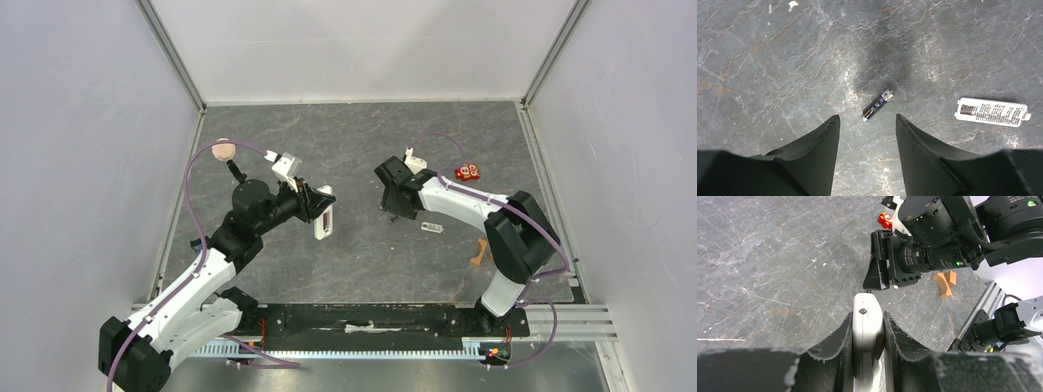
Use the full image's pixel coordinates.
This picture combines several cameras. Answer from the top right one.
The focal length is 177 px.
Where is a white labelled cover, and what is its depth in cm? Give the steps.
Pixel: (992, 112)
Opposite edges: (957, 108), (1029, 116)
Size in pixels = sqrt((1029 - 957)^2 + (116 - 108)^2) = 72 px
Actual size: about 6.5 cm
Depth = focal length * actual size / size in pixels = 177 * 6.5 / 72 = 16.0 cm
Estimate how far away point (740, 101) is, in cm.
20.6
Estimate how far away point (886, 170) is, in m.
0.219
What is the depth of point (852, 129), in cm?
20.1
